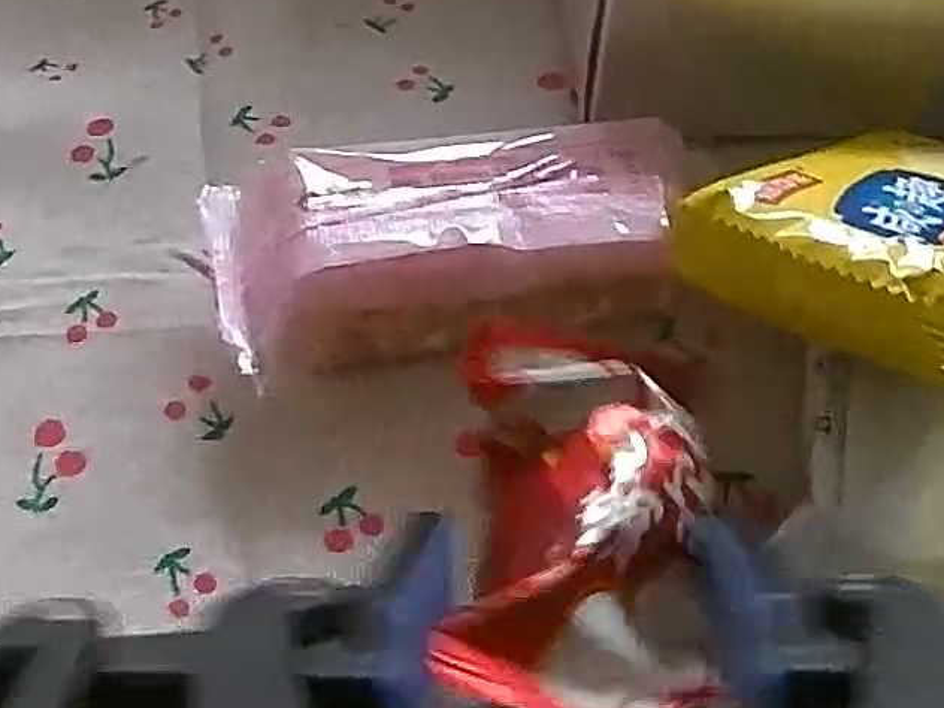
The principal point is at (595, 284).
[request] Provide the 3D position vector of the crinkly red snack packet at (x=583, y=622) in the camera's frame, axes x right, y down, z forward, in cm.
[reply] (0.1, 4.5, 14.2)
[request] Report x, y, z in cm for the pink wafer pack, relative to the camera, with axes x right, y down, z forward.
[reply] (-3.8, -0.4, 18.7)
